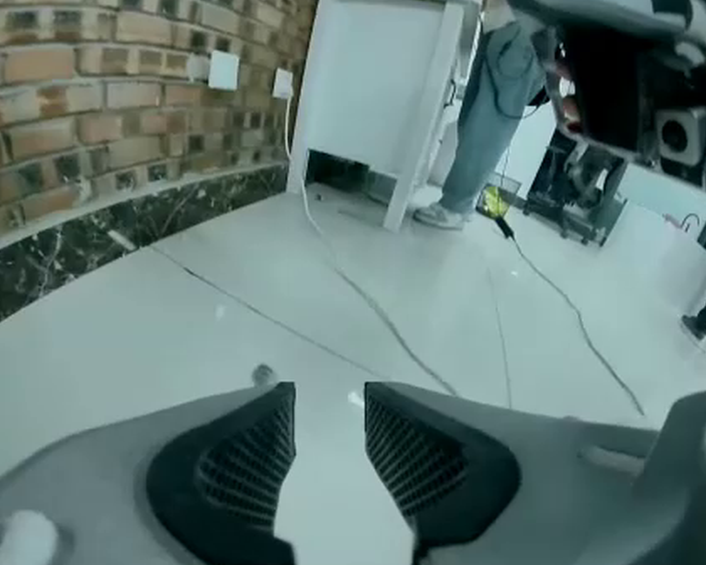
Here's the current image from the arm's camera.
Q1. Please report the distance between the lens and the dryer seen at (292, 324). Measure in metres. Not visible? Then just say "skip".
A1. skip

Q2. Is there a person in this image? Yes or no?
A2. yes

